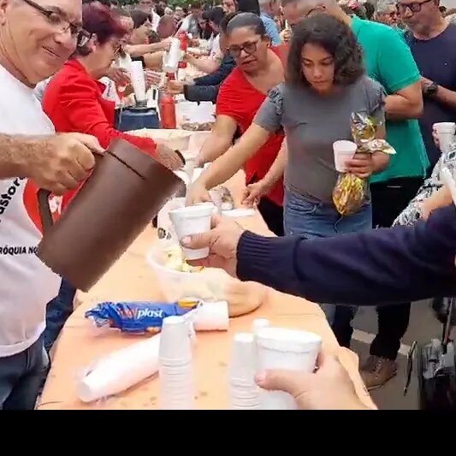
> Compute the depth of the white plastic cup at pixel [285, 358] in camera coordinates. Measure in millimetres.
around 1009 mm
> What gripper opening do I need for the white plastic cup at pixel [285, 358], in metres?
around 0.073 m
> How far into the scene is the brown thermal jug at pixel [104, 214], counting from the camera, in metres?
around 1.136 m
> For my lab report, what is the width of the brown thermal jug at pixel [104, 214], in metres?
around 0.147 m
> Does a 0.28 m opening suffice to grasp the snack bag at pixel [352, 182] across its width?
yep
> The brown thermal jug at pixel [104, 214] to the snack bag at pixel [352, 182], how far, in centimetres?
around 111.6 cm
